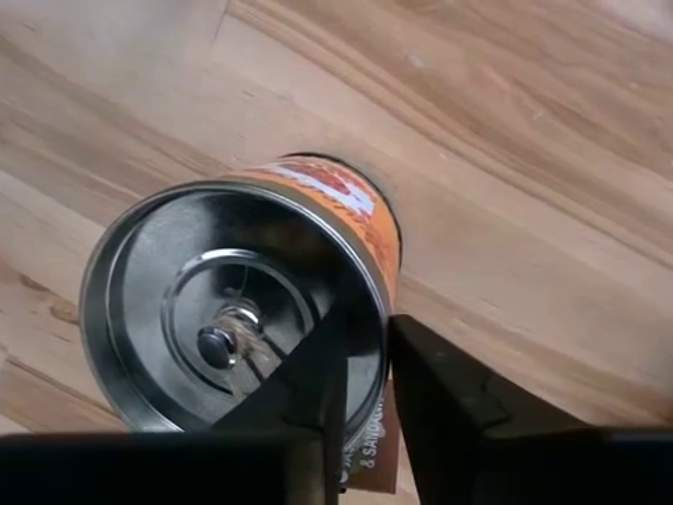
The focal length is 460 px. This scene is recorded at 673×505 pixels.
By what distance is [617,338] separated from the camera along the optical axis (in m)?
0.181

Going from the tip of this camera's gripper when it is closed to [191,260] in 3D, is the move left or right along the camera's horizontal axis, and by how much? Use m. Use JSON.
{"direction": "left", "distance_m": 0.042}

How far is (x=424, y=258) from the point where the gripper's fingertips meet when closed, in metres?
0.073

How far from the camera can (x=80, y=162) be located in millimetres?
172

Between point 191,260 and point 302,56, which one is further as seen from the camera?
point 302,56

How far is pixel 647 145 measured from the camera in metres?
0.159

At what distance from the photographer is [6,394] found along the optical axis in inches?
8.17

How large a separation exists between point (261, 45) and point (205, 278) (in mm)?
94

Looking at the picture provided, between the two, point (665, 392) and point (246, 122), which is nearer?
point (246, 122)

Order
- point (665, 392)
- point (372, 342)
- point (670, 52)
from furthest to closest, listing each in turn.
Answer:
point (665, 392) > point (670, 52) > point (372, 342)

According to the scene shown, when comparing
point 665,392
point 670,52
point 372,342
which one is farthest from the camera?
point 665,392

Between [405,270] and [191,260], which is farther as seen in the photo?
[405,270]

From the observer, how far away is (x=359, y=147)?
0.541 feet

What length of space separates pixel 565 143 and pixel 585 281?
53 mm

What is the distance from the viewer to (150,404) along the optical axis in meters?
0.113

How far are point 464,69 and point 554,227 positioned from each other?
0.218 feet

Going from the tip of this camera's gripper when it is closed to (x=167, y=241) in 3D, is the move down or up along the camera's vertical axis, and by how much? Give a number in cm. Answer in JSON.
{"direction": "up", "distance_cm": 2.1}

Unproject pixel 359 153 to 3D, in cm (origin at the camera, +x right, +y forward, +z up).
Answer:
(0.8, 16.5, 3.6)

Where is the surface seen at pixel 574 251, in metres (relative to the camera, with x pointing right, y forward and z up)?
(0.089, 0.171, 0.000)

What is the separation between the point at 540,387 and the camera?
0.620 feet

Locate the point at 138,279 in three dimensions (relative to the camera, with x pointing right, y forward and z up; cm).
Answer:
(-4.7, 10.6, -0.6)

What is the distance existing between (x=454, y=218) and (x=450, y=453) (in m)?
0.115

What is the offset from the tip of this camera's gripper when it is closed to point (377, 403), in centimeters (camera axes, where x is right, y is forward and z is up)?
(0.0, -0.9, -1.5)

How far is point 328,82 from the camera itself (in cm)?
15.9

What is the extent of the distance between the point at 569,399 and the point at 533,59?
0.135m

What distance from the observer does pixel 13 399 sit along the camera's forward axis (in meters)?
0.208

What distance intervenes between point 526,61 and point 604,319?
0.337ft
